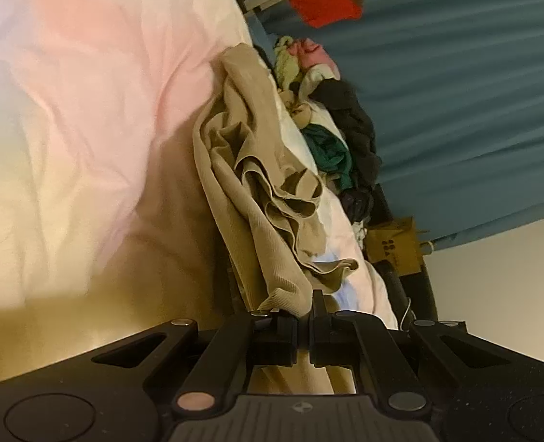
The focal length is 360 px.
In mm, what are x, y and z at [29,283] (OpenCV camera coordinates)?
(-110, 29, 135)

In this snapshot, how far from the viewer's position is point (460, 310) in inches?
68.80

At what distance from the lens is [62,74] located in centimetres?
17.7

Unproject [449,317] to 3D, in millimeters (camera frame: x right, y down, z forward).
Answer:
(962, 541, 1761)

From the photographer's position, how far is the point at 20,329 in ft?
0.401

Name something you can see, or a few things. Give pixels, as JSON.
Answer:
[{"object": "tan cloth", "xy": [250, 174]}]

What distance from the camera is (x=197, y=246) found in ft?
0.821

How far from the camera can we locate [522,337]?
1431mm

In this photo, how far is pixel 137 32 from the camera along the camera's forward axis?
0.252m

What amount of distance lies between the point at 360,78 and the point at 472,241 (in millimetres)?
1266

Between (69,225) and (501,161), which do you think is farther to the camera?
(501,161)

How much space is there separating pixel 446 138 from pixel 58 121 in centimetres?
175.9

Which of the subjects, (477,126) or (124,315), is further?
(477,126)

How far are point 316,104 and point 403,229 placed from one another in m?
0.903

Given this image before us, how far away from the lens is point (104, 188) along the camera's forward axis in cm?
19.4

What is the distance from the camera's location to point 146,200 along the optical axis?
0.726ft

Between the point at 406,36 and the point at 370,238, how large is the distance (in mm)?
999

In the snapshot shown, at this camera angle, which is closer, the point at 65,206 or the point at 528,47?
the point at 65,206
